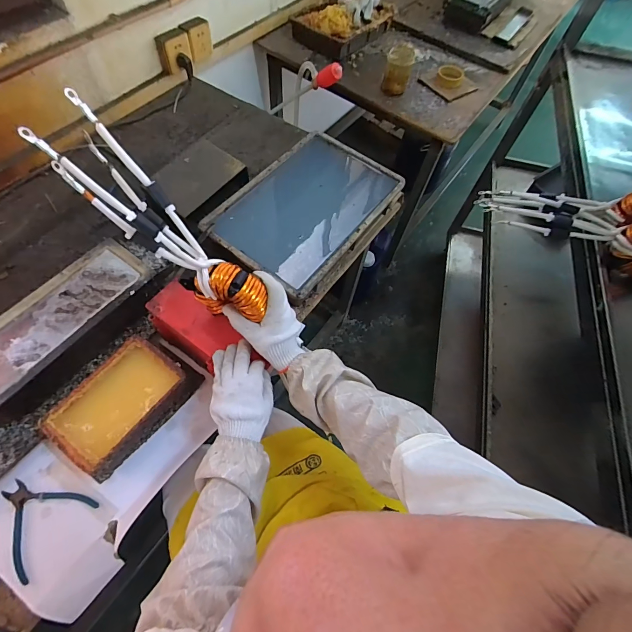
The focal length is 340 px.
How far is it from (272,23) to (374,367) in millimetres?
1402

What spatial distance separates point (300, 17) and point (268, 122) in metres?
0.544

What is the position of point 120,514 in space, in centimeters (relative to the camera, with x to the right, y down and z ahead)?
(-31.3, 31.7, 54.5)

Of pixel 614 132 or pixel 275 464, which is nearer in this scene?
pixel 275 464

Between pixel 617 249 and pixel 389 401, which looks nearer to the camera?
pixel 389 401

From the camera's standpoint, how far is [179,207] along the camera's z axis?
30.42 inches

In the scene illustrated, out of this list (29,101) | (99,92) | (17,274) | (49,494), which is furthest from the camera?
(99,92)

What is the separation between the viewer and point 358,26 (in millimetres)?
1236

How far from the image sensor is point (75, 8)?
0.794 m

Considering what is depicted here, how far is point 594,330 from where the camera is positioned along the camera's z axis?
1.973ft

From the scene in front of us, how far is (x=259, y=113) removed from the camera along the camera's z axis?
40.85 inches

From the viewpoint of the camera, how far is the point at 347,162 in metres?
0.871

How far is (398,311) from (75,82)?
4.541 feet

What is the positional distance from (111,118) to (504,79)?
1362 mm

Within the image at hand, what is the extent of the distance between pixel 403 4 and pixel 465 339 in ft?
4.576

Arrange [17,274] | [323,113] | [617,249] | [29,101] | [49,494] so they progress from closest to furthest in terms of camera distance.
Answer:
[49,494], [617,249], [17,274], [29,101], [323,113]

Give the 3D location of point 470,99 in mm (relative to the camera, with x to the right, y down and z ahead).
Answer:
(531, -744, 1168)

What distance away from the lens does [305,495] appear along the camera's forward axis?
1.929 feet

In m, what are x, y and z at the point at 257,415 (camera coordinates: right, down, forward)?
(-0.083, 0.143, 0.486)

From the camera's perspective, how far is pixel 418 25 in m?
1.371

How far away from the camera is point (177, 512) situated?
587mm

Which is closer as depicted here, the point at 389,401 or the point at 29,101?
the point at 389,401

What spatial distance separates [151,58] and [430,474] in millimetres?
1266
